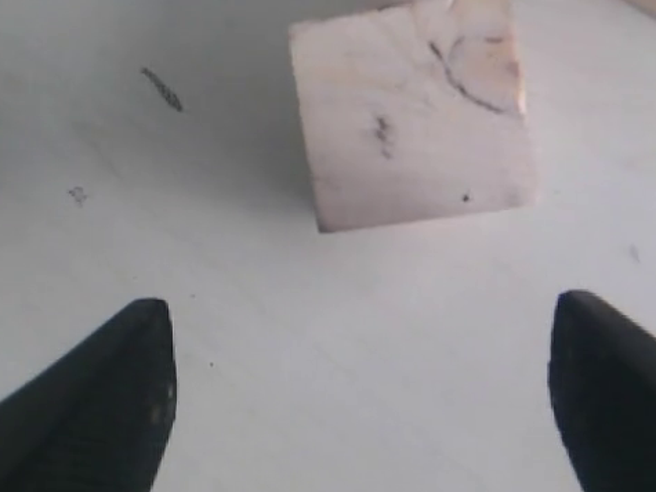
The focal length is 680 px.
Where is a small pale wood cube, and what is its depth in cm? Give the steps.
Pixel: (413, 91)
Edges: (304, 129), (524, 94)
Size in the image = √((524 − 304)² + (129 − 94)²) = 223 px
True size ≈ 3.9 cm
Distance from the camera = focal length × true size ÷ size in the image = 680 × 3.9 ÷ 223 = 11.9 cm
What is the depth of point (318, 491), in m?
0.156
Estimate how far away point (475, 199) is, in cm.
11.9
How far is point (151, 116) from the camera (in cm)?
16.3
